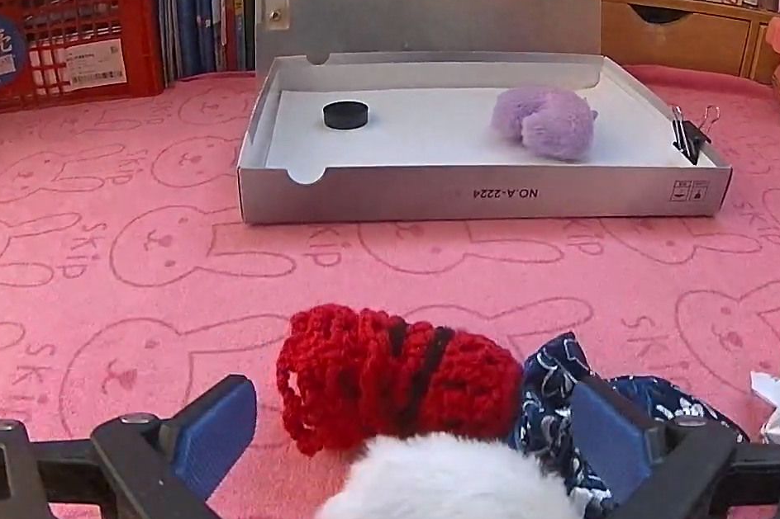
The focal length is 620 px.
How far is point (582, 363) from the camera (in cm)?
20.5
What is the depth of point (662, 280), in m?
0.309
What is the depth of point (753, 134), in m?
0.497
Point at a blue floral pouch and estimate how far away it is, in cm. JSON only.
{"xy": [549, 383], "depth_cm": 19.7}
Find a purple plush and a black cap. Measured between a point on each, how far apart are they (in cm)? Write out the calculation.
Purple plush: pixel (543, 122), depth ~ 40.8 cm
Black cap: pixel (344, 113), depth ~ 44.6 cm
Difference across the image ~ 13.9 cm
Depth difference = 44.6 - 40.8 = 3.8 cm
Total distance = sqrt(difference across the image**2 + depth difference**2) = sqrt(13.9**2 + 3.8**2) = 14.4 cm
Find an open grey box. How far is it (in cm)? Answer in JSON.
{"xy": [481, 202], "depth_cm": 34.2}
